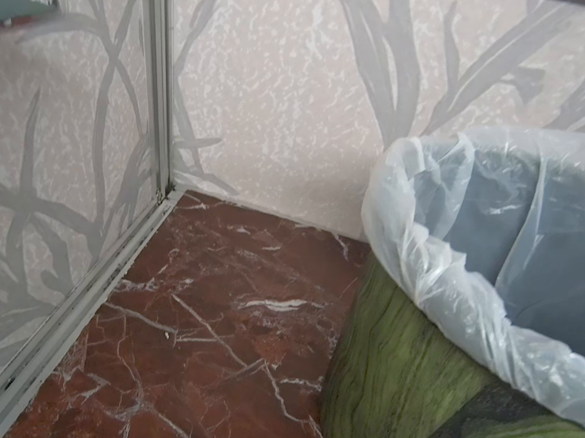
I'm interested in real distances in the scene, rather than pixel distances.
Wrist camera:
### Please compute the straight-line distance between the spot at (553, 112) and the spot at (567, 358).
approx 45.3 cm

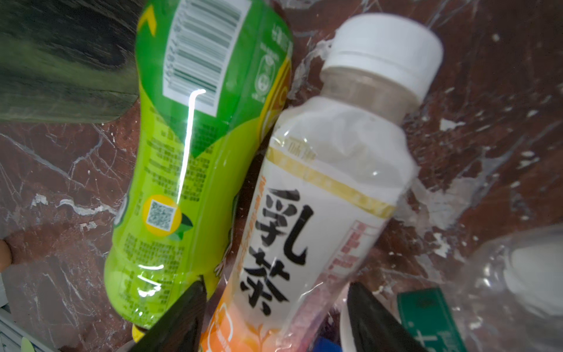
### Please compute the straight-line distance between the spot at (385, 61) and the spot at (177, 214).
approx 10.0 cm

